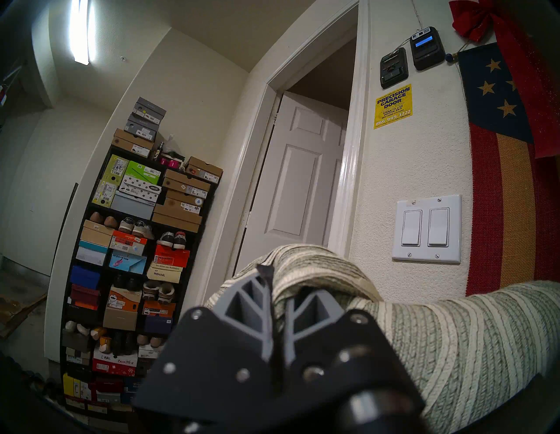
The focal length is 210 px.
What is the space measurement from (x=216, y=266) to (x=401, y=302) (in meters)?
0.982

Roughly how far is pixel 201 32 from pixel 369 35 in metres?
1.843

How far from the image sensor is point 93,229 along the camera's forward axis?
3.558ft

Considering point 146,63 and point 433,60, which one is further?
point 146,63

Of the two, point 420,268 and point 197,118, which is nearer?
point 420,268

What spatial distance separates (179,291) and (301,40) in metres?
1.773

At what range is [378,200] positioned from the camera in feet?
1.456

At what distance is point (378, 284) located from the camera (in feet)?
1.264

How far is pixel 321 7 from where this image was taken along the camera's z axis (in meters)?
1.136

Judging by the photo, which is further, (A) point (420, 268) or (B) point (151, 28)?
(B) point (151, 28)

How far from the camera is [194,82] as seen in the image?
1740 mm

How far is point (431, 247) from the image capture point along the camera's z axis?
32.5 centimetres

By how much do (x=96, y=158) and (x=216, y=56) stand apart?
1.480m

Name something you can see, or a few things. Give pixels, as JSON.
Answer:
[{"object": "striped woven sun hat", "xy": [454, 333]}]

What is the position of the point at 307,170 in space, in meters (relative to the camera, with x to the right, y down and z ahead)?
(0.185, -0.291, 1.346)

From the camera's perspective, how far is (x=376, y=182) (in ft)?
1.514

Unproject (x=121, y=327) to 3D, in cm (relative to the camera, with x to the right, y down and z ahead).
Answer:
(-93.8, 66.6, 110.5)

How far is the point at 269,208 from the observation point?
126.0 centimetres
